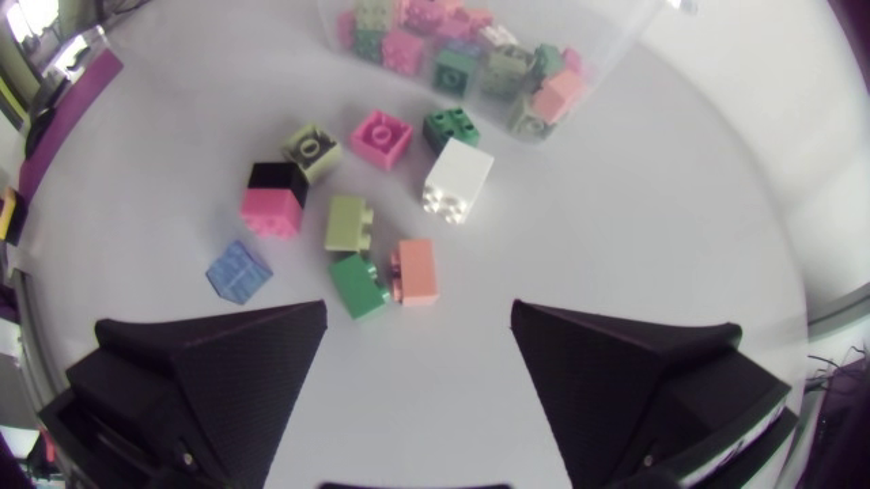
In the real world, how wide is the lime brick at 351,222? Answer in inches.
Maybe 0.9 in.
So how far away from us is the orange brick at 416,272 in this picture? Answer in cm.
The camera is 16.1 cm from the orange brick at 416,272.
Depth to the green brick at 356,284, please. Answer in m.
I'd estimate 0.156 m.
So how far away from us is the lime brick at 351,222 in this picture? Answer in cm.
That's 16.8 cm.
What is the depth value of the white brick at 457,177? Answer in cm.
I'd estimate 18.5 cm.
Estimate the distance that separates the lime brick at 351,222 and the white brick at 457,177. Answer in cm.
Approximately 6.9 cm.
